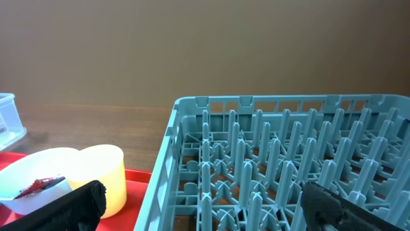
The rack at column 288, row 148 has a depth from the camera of 14.9 inches.
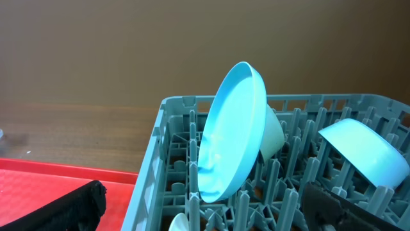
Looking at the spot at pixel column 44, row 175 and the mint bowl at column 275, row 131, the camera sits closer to the mint bowl at column 275, row 131.
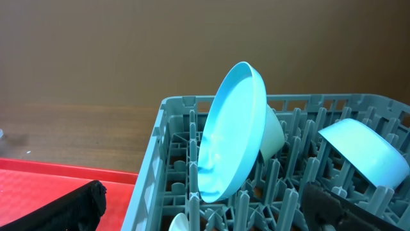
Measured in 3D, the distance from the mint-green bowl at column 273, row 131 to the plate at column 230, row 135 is 2.5 inches.
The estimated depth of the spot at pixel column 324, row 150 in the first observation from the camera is 14.8 inches.
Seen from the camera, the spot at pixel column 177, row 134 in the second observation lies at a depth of 18.5 inches.
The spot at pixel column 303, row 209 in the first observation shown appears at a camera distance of 3.7 inches.
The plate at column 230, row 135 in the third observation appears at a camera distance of 12.6 inches.
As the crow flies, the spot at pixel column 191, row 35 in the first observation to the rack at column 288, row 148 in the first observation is 15.1 inches.
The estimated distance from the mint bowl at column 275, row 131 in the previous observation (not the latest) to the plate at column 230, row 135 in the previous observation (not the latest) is 2.6 inches.
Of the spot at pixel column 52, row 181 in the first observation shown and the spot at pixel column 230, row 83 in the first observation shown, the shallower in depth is the spot at pixel column 52, row 181 in the first observation shown.
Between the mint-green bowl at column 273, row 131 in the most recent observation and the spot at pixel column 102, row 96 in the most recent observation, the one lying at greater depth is the spot at pixel column 102, row 96 in the most recent observation.
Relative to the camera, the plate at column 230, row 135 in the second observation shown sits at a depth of 12.6 inches.
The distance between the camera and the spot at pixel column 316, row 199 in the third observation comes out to 3.3 inches.
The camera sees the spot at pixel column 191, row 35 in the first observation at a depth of 22.2 inches.
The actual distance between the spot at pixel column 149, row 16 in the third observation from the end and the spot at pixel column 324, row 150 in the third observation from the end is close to 20.7 inches.
